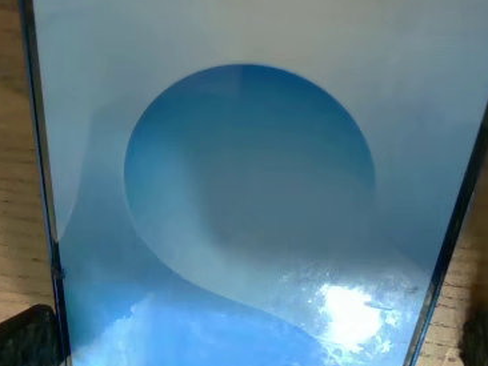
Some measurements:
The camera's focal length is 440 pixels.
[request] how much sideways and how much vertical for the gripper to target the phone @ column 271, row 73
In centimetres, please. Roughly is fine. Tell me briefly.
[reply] 0 cm right and 6 cm up, roughly.
